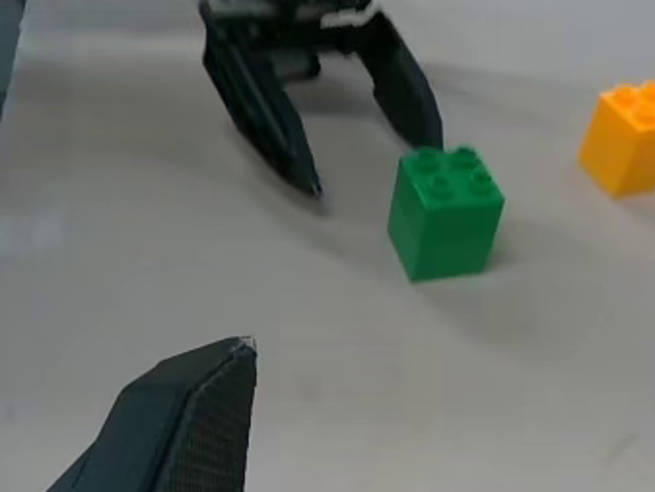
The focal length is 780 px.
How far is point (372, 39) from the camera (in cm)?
35.1
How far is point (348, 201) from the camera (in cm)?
32.1
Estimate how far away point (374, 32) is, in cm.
35.0
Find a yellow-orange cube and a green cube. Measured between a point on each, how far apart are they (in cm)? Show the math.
Yellow-orange cube: pixel (640, 127), depth ≈ 33.0 cm
Green cube: pixel (446, 201), depth ≈ 27.1 cm
Difference across the image ≈ 9.4 cm
Depth difference = 33.0 − 27.1 = 5.9 cm
Distance = √(difference across the image² + depth difference²) = √(9.4² + 5.9²) = 11.1 cm
